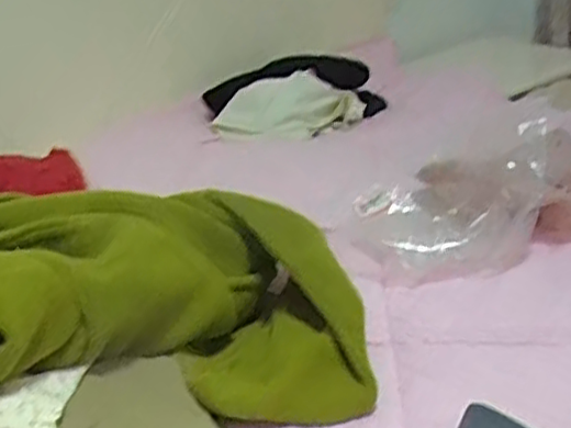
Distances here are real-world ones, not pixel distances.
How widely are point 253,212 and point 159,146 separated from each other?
0.82 meters

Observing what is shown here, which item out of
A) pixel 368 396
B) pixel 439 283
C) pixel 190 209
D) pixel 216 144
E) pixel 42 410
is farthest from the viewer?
pixel 216 144

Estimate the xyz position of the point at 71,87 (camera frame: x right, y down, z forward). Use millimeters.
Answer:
(-437, -260, 1556)

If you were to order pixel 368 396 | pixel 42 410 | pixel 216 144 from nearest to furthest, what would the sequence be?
1. pixel 42 410
2. pixel 368 396
3. pixel 216 144

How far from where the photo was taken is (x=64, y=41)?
1.53 metres

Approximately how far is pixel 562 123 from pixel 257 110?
1.860 ft

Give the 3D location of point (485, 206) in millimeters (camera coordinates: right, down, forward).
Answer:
(240, -9, 918)

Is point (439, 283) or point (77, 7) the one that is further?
point (77, 7)

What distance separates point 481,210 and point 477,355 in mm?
182

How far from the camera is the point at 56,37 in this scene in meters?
1.53

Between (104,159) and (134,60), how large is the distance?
0.22 meters

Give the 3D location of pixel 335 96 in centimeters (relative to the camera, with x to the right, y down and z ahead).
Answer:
(9.5, -22.4, 145.1)

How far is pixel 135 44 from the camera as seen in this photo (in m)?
1.53

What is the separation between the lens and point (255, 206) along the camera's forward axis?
79.5 cm

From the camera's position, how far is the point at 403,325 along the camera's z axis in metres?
0.85

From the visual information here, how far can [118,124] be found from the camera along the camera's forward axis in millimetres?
1579

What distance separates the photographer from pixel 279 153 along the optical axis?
151.1 cm

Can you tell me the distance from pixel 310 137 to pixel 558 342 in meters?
0.77

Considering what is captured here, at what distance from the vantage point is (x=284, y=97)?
58.97 inches

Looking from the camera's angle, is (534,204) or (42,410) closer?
(42,410)

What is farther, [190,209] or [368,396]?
[190,209]

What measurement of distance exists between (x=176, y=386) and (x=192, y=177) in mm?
900

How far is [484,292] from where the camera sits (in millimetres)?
886
